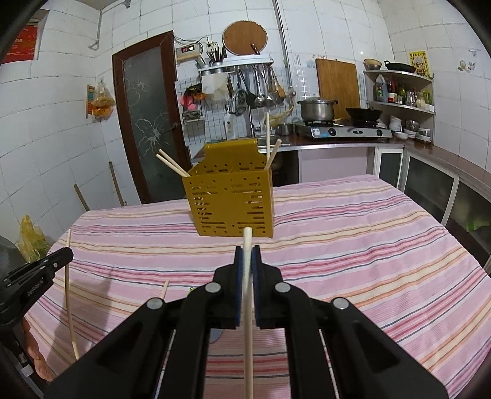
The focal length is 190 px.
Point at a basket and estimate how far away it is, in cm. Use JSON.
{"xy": [229, 191], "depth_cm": 31.6}
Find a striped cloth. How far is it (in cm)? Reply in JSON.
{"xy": [353, 238], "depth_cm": 29.0}
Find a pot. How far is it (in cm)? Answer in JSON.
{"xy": [314, 108], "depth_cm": 109.3}
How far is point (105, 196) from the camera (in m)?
1.445
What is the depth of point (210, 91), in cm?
120.9
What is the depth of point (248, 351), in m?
0.088
